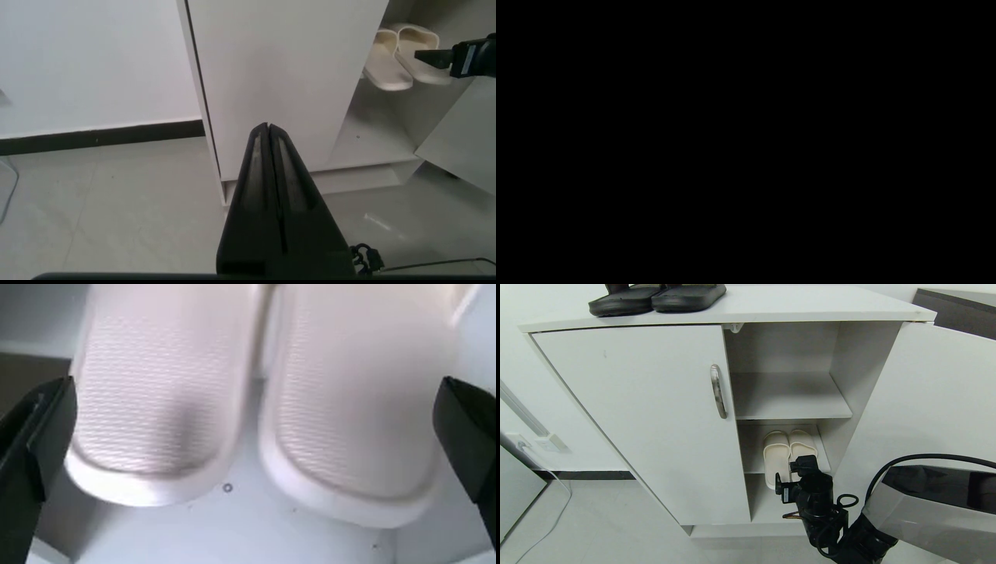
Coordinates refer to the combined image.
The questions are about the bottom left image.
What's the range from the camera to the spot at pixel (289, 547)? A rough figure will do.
13 inches

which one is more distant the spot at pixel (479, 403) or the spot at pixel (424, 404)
the spot at pixel (424, 404)

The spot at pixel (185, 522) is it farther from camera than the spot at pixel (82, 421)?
yes

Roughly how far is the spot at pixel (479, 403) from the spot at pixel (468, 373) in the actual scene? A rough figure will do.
3 inches

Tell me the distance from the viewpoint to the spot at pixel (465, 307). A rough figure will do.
7 inches

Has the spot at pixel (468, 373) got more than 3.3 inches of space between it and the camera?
yes

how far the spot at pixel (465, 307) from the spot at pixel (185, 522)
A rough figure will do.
9 inches

